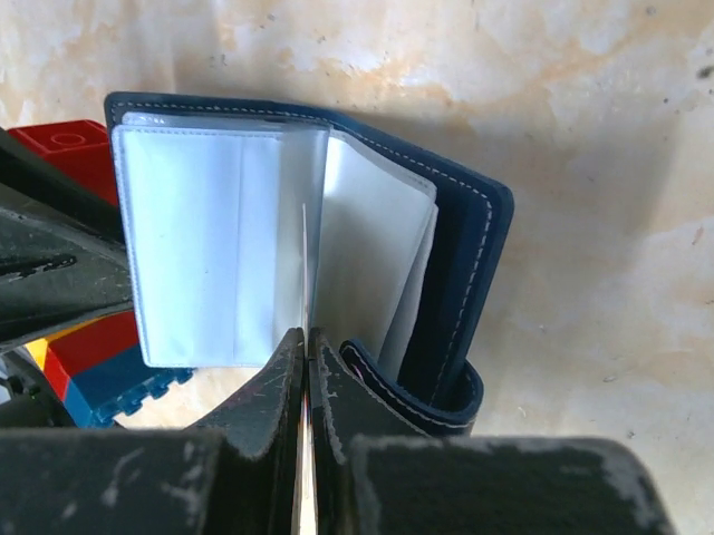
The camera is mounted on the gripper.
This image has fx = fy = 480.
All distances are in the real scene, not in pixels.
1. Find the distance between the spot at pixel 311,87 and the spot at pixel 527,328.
~0.100 metres.
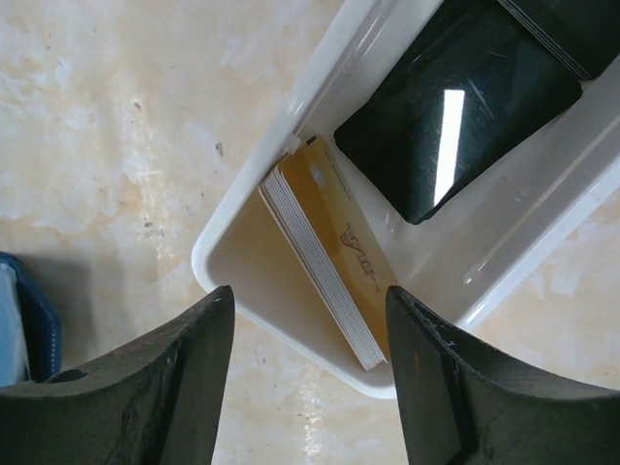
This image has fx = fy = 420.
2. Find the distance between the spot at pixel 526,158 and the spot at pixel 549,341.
~0.100 metres.
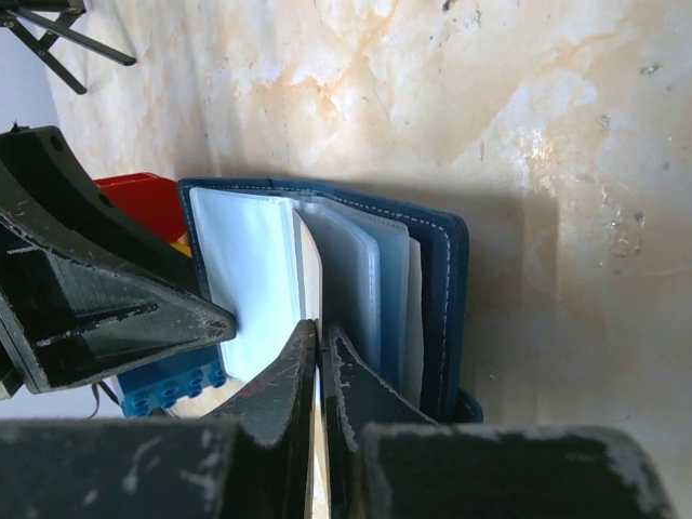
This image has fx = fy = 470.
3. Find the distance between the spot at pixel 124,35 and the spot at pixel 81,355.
~0.218 metres.
